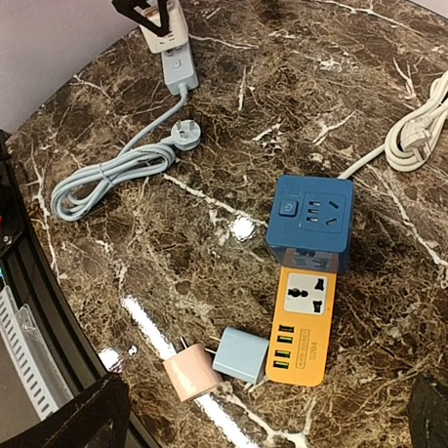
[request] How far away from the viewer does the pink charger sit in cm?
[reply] 27.3 centimeters
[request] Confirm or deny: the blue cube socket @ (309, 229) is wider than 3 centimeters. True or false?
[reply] true
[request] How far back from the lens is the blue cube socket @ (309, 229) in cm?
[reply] 23.8 centimeters
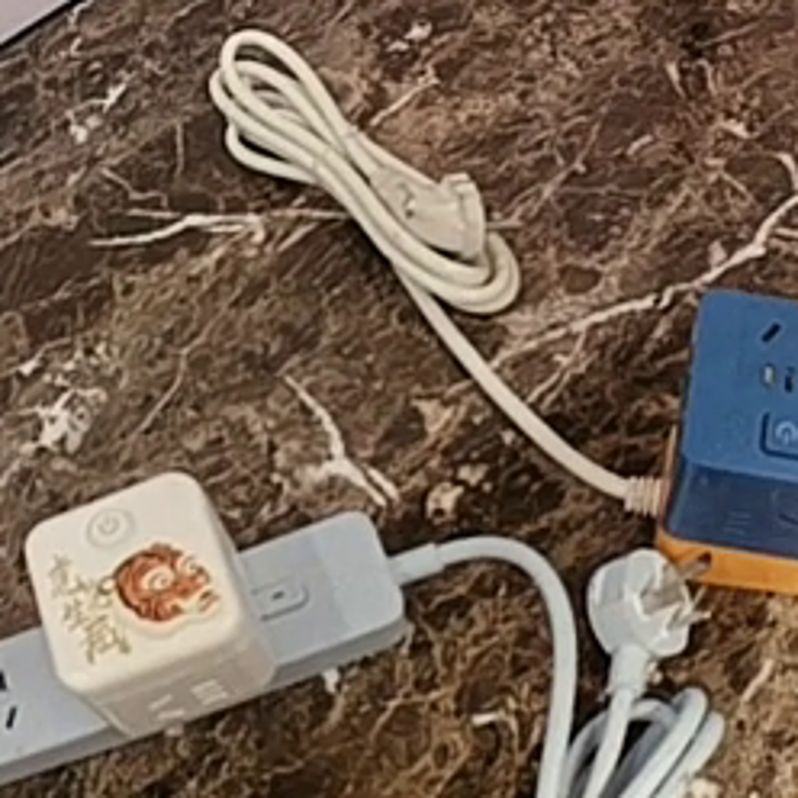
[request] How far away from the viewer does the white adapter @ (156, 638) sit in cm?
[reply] 29.8 centimeters
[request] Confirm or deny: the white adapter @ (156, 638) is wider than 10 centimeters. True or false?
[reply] false
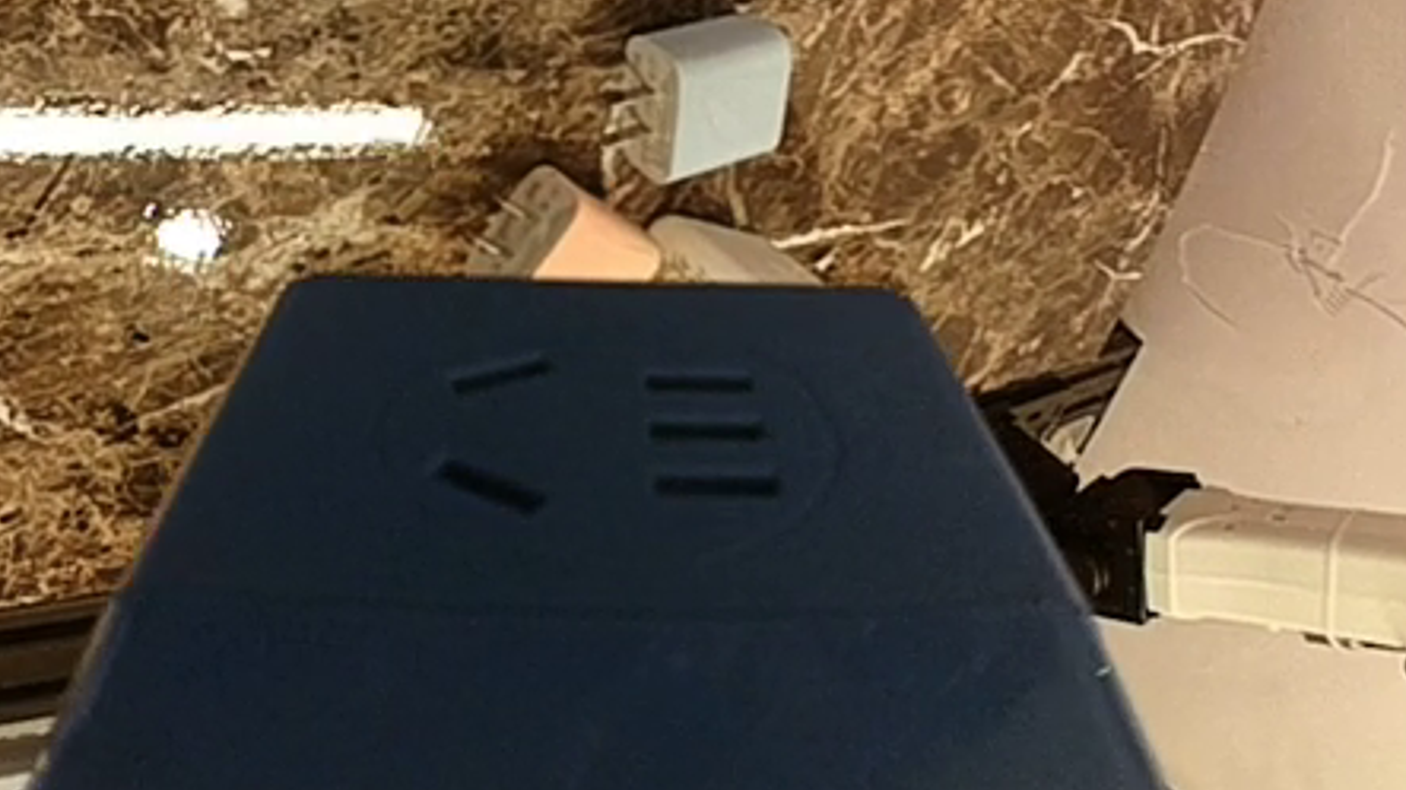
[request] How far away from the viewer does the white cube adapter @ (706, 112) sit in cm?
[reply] 30.6 centimeters
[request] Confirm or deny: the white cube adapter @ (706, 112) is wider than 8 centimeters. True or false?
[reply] false
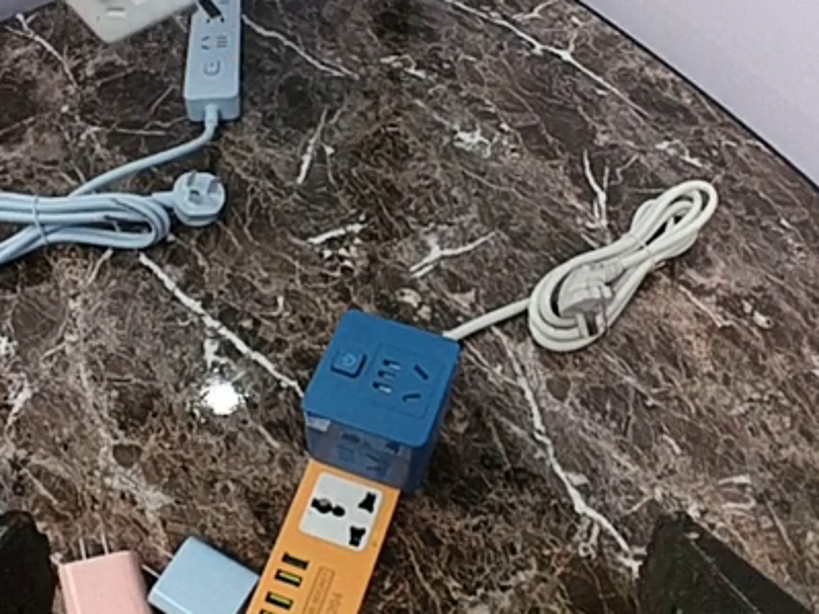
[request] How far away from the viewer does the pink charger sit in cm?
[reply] 29.4 centimeters
